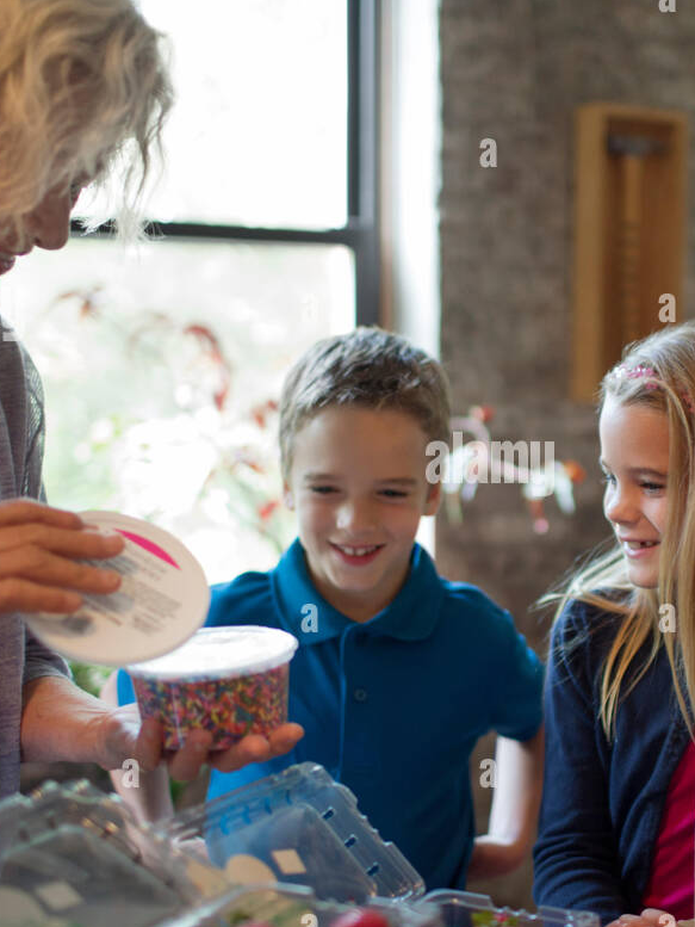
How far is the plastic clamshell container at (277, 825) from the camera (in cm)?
104.1
